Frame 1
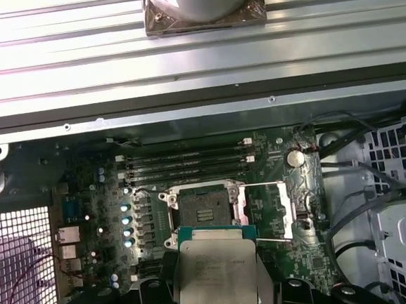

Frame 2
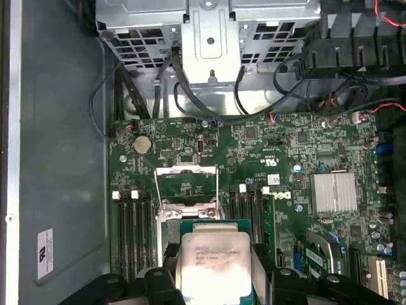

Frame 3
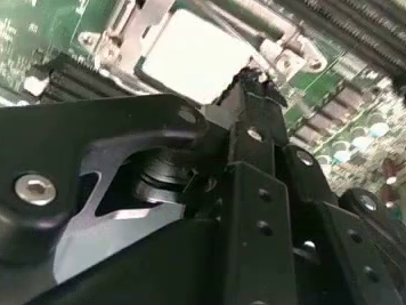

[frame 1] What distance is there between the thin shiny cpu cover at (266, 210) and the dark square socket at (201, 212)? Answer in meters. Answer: 0.08
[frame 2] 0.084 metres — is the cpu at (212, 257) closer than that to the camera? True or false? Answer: False.
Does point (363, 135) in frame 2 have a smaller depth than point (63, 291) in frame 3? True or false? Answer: False.
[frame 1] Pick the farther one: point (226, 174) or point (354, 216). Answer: point (226, 174)
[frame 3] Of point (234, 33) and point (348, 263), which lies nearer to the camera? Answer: point (348, 263)
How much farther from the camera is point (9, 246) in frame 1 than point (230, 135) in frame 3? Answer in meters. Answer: 0.11
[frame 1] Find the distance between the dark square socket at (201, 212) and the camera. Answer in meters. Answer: 0.32
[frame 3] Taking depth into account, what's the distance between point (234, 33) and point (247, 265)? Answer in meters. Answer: 0.14
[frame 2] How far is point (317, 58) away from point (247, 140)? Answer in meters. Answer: 0.11
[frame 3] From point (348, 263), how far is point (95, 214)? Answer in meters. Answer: 0.05
